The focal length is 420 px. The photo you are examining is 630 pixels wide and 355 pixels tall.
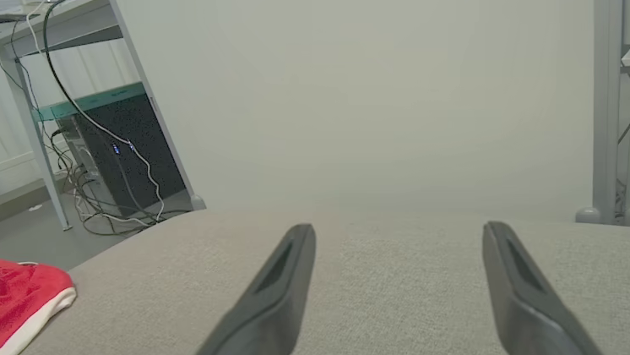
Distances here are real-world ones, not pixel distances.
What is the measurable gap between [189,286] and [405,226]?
0.753ft

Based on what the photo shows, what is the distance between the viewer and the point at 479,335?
0.873ft

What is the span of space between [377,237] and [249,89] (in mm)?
581

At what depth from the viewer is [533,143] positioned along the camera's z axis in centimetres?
62.7

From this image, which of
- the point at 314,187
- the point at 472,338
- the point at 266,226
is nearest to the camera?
the point at 472,338

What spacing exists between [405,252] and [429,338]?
124 millimetres

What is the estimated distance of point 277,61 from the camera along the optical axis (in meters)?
0.848

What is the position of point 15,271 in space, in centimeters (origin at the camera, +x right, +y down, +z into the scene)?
(-34.4, 10.9, 54.6)

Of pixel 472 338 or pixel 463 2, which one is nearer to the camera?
pixel 472 338

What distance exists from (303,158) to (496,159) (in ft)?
1.359

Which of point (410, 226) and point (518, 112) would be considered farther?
point (518, 112)

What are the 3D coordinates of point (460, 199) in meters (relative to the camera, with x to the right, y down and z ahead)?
(0.269, 0.040, 0.744)

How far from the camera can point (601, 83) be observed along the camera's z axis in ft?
1.763

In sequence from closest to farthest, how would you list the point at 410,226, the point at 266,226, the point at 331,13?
the point at 410,226 < the point at 266,226 < the point at 331,13

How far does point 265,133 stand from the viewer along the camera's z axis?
0.953m

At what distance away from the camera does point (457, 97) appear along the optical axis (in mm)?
669

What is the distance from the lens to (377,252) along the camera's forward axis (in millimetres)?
409

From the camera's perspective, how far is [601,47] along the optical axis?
51.9 cm

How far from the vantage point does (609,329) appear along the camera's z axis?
23.7 centimetres

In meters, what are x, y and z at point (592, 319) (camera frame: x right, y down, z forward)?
(0.181, 0.094, 0.248)

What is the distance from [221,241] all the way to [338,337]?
0.900 feet

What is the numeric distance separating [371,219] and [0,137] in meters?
2.322

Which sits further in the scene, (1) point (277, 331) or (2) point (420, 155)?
(2) point (420, 155)
